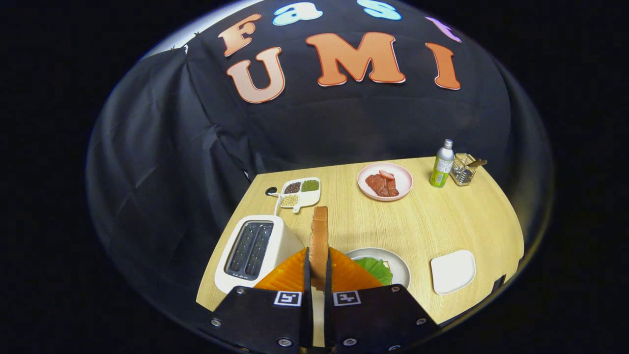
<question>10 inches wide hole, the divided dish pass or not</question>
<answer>Yes</answer>
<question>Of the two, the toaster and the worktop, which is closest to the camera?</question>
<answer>toaster</answer>
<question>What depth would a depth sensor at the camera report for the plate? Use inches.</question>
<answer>11.2</answer>
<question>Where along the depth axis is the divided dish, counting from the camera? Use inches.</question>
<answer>22.4</answer>
